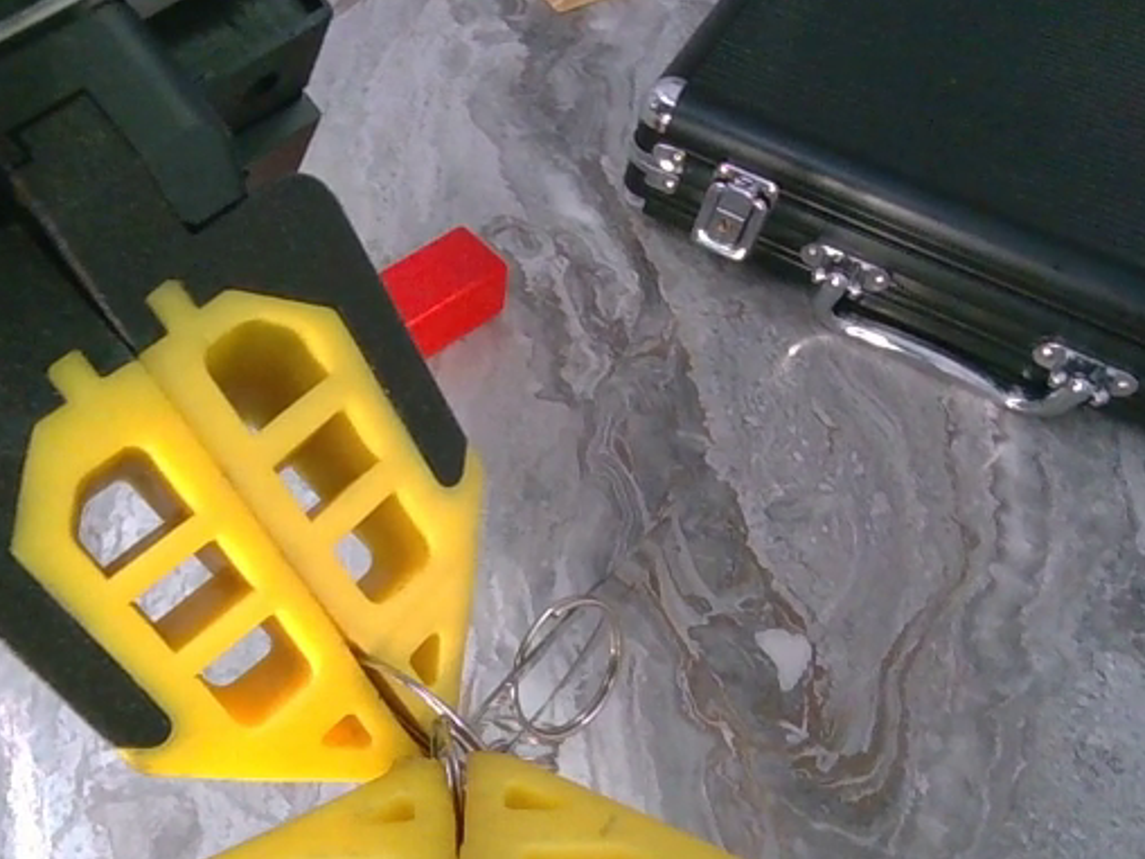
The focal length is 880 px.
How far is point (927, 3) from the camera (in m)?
0.38
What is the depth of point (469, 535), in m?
0.10
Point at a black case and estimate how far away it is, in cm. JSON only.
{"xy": [913, 120], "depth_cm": 34.3}
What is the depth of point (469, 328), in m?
0.36
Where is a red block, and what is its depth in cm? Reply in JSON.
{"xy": [449, 285], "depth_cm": 34.6}
